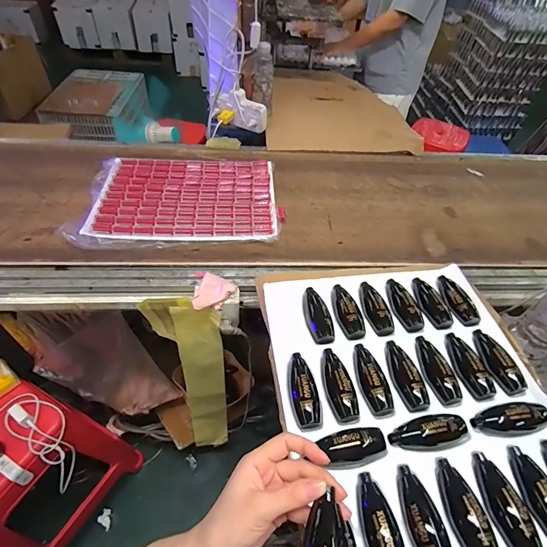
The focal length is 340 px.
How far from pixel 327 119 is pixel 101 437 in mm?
1268

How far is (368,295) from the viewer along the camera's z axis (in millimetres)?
599

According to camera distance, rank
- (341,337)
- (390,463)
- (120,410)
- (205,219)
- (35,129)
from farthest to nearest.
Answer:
(35,129) → (120,410) → (205,219) → (341,337) → (390,463)

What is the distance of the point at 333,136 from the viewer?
109.6cm

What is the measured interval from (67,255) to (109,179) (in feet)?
0.788

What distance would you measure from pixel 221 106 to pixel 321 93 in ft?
1.462

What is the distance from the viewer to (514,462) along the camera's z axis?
0.439 metres

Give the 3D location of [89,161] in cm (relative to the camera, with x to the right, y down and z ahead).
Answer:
(-52.1, -31.5, 96.2)

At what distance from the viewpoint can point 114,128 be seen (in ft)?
7.318

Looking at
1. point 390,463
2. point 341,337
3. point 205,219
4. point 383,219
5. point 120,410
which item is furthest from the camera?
point 120,410

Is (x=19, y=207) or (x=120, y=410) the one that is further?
(x=120, y=410)

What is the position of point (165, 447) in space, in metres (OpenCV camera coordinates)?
(-0.379, 0.612, 1.210)

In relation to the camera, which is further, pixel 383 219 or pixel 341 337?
pixel 383 219

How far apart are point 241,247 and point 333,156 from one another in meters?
0.476

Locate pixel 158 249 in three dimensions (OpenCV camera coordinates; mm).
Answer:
(-244, -51, 720)

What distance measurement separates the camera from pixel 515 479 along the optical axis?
426 millimetres

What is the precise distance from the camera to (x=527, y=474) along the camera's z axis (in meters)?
0.430

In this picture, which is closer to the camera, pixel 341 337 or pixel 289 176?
pixel 341 337

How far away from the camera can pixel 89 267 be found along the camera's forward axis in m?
0.675

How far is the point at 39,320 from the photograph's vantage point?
70.7cm

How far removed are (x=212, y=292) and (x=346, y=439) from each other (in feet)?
1.122

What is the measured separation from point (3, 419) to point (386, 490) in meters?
0.849

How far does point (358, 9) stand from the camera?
5.605 ft
